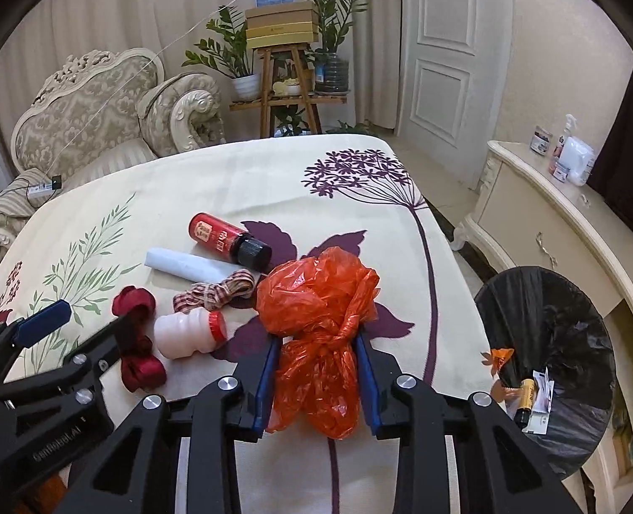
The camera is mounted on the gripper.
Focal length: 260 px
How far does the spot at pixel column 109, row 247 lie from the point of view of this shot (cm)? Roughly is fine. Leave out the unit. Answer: 20
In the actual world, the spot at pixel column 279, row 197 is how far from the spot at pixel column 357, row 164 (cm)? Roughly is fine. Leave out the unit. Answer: 10
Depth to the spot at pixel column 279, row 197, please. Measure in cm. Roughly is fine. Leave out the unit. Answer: 23
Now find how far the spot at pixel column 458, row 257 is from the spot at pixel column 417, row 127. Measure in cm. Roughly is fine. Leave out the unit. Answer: 120
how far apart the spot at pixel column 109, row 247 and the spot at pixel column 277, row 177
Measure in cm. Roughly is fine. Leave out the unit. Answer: 19
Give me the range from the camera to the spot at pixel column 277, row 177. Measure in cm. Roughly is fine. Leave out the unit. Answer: 25
